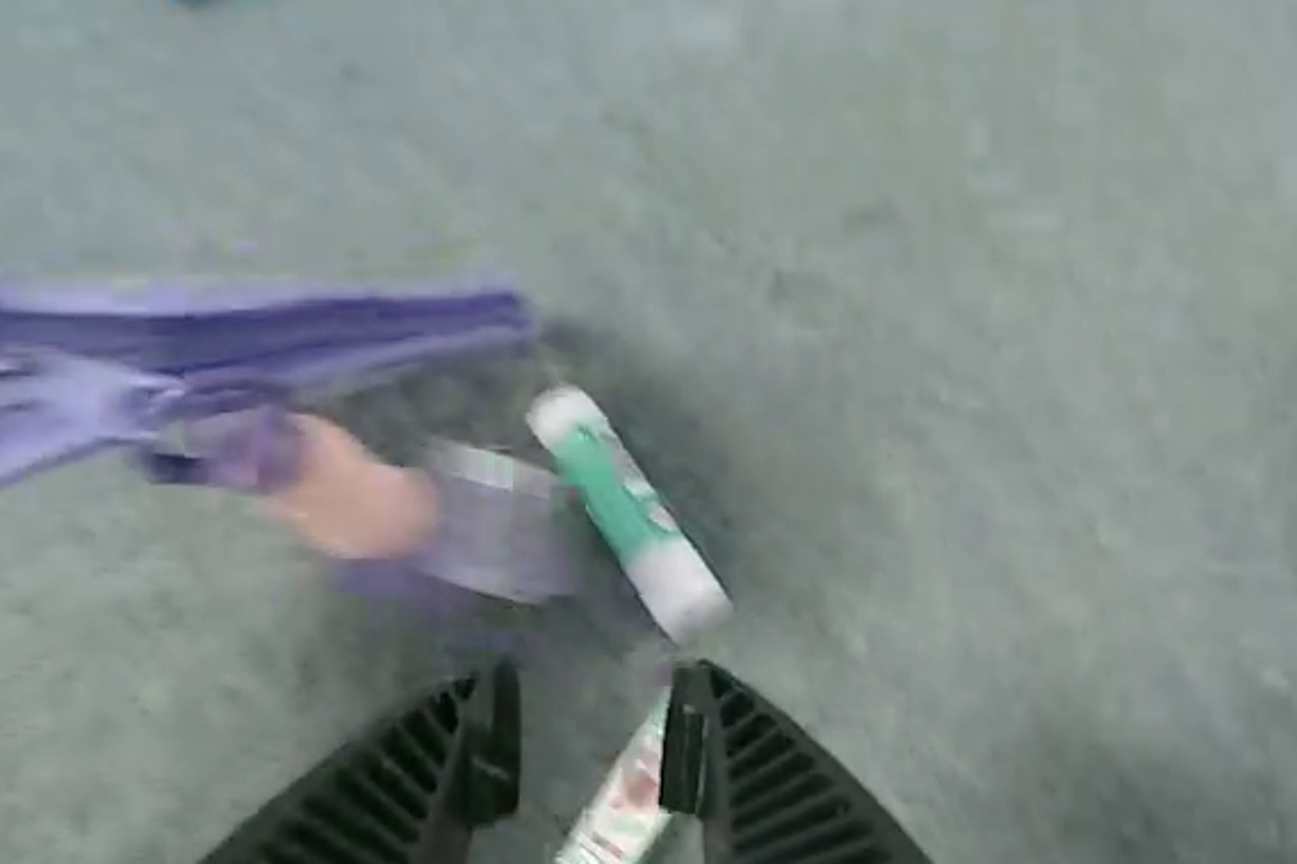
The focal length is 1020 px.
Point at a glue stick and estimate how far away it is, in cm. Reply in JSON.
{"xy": [630, 511], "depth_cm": 29.9}
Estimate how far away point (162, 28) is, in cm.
48.2
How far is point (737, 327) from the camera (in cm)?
34.8
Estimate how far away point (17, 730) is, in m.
0.319
